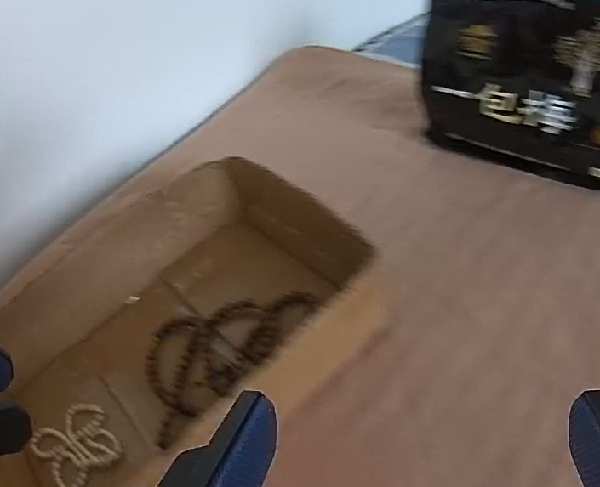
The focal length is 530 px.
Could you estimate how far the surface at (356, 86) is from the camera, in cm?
54.0 cm

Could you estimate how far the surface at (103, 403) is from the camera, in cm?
31.0 cm

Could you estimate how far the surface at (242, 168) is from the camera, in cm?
36.8 cm

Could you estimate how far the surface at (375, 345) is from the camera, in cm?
30.6 cm

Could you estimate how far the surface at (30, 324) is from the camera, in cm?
32.9 cm

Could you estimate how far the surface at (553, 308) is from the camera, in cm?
29.3 cm

